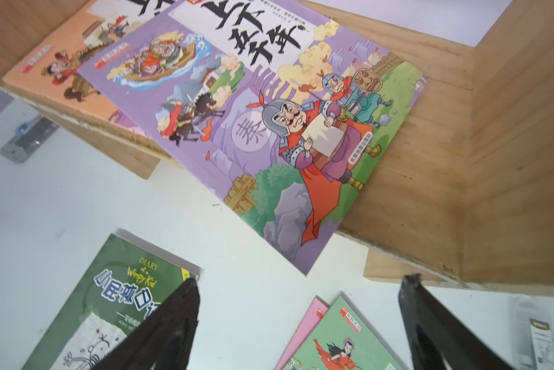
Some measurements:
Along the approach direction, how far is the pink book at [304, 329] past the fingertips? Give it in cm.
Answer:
11.5 centimeters
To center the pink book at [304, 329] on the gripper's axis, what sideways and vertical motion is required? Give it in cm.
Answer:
Right by 0.9 centimeters, down by 23.2 centimeters
